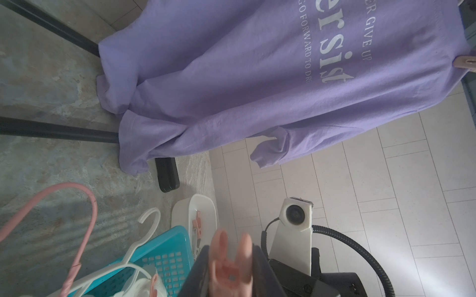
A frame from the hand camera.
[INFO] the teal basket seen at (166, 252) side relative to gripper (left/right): left
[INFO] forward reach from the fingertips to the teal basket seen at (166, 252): 0.141 m
